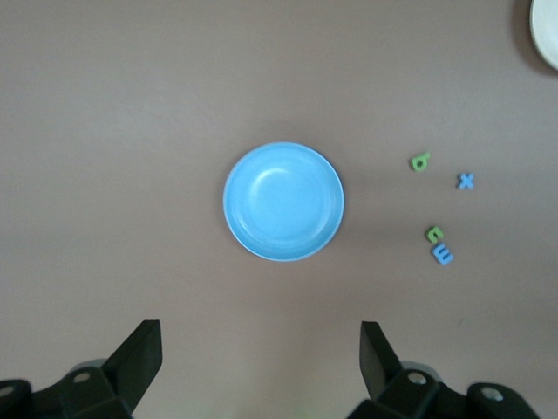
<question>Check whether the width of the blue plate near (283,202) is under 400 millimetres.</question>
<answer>Yes.</answer>
